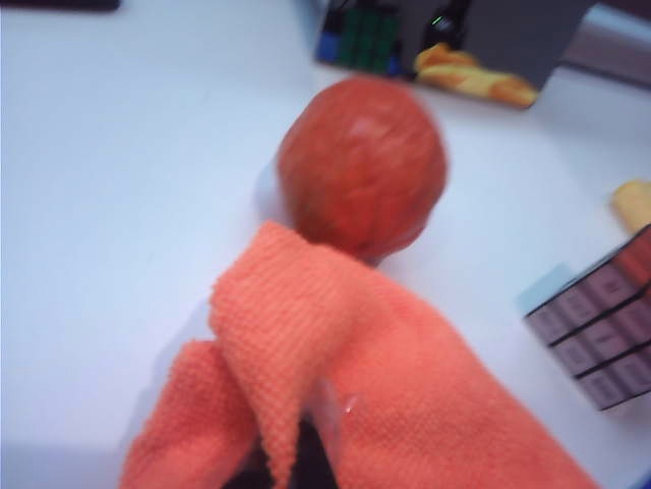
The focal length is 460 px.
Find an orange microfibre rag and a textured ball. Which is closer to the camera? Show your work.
Orange microfibre rag: at (378, 369), depth ~ 11.8 cm
Textured ball: at (362, 167), depth ~ 16.9 cm
Comparison: 11.8 < 16.9
Answer: orange microfibre rag
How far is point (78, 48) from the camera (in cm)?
23.7
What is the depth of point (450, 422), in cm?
11.9
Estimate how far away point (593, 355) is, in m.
0.220
